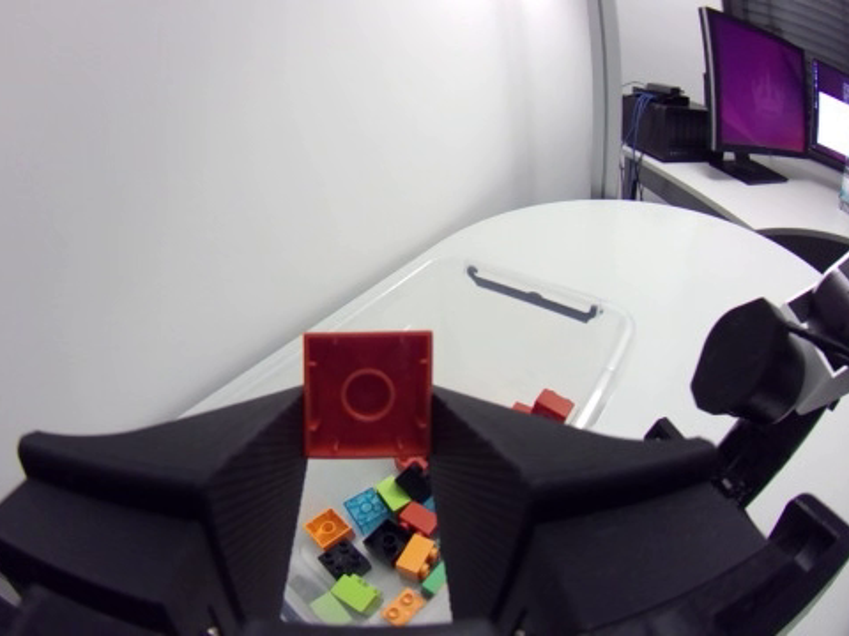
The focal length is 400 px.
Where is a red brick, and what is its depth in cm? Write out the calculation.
Pixel: (368, 393)
Opposite edges: (303, 394), (430, 394)
Size in the image = 430 - 303 = 127 px
Physical size: about 3.1 cm
Distance = focal length * physical size / size in the image = 400 * 3.1 / 127 = 9.8 cm
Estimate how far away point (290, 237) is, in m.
0.548
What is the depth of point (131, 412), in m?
0.438
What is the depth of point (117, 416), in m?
0.423
